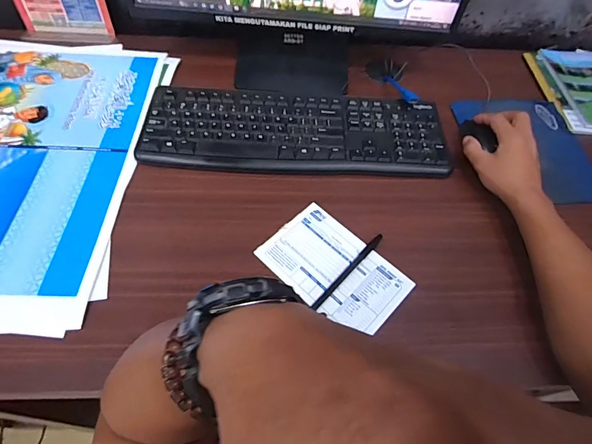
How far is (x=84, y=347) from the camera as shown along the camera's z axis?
37.4 centimetres

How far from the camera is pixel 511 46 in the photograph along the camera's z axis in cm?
74.1

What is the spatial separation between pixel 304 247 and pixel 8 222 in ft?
1.179

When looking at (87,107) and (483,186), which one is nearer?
(483,186)

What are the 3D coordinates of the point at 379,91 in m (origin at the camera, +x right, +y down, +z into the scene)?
(0.145, -0.224, 0.631)

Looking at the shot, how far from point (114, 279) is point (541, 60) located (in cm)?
81.5

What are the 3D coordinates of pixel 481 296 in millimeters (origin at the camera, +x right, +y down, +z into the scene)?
(218, 88, 432)

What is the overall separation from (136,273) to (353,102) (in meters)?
0.396

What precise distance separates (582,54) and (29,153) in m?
0.964

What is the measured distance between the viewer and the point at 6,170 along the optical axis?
1.591 ft

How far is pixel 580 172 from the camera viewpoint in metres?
0.552

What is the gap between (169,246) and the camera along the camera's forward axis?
45.1 cm

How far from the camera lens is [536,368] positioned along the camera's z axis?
0.393m

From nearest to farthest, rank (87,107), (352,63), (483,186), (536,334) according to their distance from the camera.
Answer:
(536,334), (483,186), (87,107), (352,63)

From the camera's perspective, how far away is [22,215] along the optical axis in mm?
448

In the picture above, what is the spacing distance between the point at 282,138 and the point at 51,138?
32.8 cm

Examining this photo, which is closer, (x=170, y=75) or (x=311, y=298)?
(x=311, y=298)

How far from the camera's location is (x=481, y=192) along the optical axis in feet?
1.666

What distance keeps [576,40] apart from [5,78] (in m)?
1.052

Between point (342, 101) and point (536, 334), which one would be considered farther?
point (342, 101)

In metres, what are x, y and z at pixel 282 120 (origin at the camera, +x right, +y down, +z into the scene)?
(-0.019, -0.149, 0.539)

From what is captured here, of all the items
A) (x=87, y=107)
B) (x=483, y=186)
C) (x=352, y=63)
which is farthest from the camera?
(x=352, y=63)

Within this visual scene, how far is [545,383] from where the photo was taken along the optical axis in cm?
38.6
